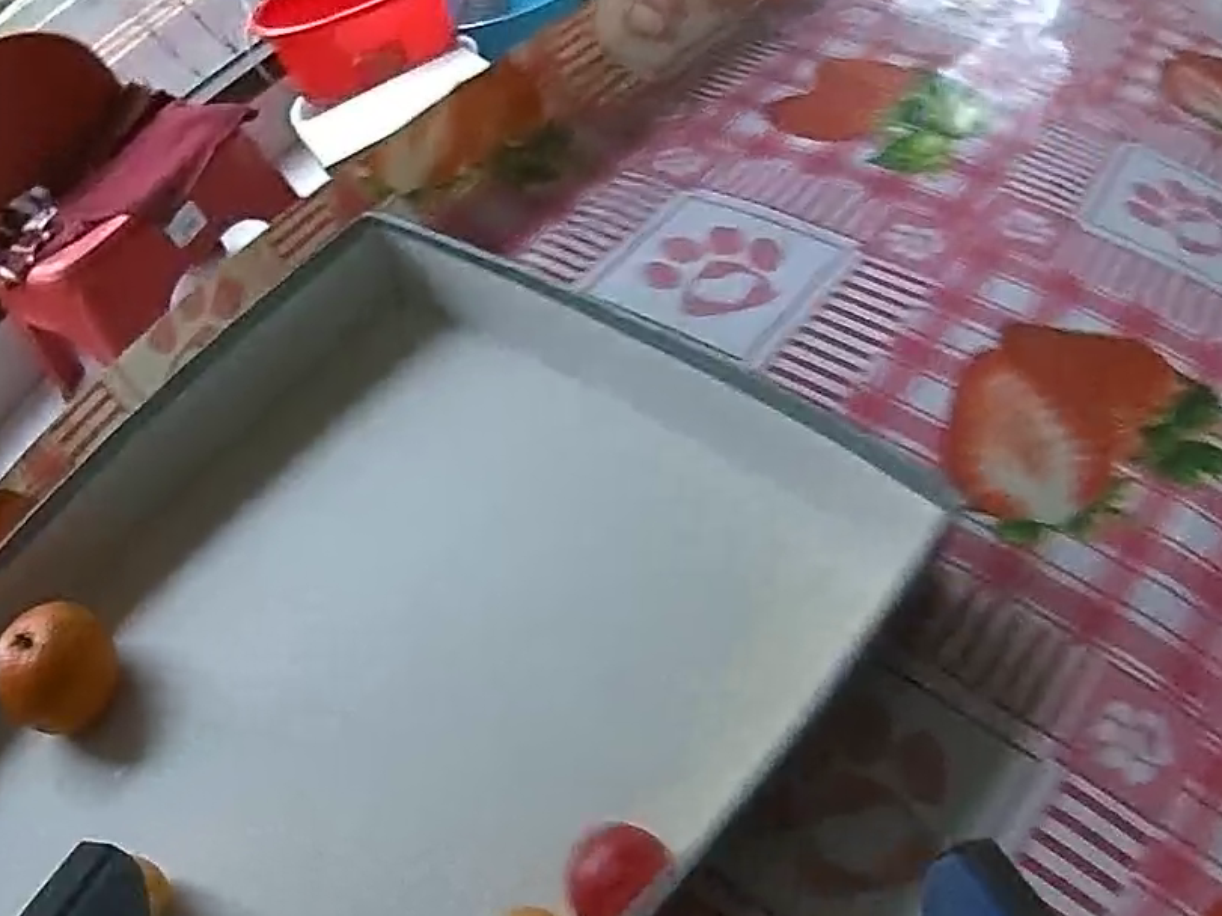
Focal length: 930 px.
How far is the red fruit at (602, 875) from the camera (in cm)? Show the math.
True size ≈ 2.2 cm
Edges: (572, 909), (645, 830)
Apparent size = √((645 − 572)² + (909 − 830)²) = 108 px
Depth = focal length × true size ÷ apparent size = 930 × 2.2 ÷ 108 = 18.9 cm
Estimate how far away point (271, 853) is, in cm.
21.4
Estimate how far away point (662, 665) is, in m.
0.215
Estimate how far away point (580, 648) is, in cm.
22.3
